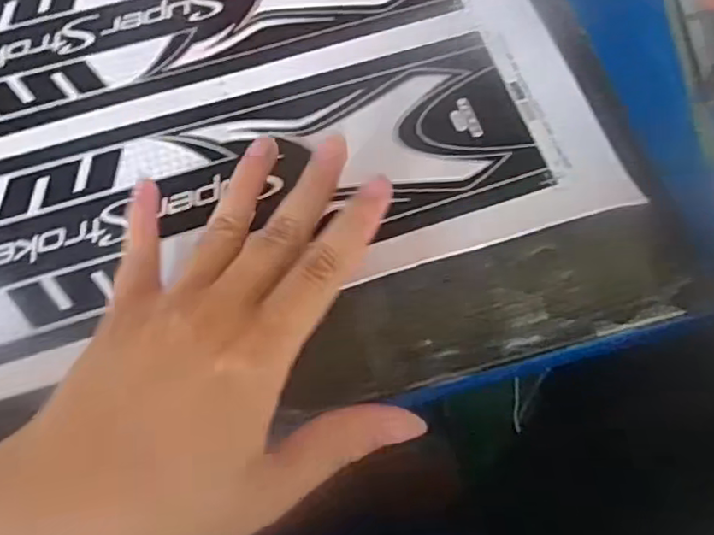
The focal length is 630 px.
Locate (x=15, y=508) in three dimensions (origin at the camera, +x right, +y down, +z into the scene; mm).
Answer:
(-107, 75, 199)

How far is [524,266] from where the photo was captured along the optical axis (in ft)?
0.934

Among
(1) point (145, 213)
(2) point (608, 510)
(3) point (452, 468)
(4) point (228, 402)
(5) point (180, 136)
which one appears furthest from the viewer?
(3) point (452, 468)

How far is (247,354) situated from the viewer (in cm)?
21.6

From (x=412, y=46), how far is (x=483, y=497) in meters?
0.384

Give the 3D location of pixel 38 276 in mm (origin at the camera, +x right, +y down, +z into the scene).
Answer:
(-138, 4, 266)

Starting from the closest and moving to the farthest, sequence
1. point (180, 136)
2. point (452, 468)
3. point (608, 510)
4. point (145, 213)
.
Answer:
point (145, 213), point (180, 136), point (608, 510), point (452, 468)

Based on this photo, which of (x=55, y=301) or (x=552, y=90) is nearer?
(x=55, y=301)

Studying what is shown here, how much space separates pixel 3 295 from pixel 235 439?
5.09 inches

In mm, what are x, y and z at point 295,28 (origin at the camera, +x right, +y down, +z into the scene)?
(-32, -125, 314)

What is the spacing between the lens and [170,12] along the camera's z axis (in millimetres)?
311

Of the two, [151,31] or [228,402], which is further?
[151,31]

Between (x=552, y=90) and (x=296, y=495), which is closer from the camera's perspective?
(x=296, y=495)

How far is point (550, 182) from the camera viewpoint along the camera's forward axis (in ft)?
0.961

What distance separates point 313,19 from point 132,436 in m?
0.220

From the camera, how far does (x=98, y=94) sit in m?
0.293

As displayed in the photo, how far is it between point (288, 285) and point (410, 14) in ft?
0.571

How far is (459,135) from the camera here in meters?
0.298

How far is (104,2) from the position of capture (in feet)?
1.012

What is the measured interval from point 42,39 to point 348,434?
0.806 ft

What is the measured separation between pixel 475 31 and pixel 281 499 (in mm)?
238

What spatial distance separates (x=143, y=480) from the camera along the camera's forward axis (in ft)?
0.673

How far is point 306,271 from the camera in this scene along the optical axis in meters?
0.234
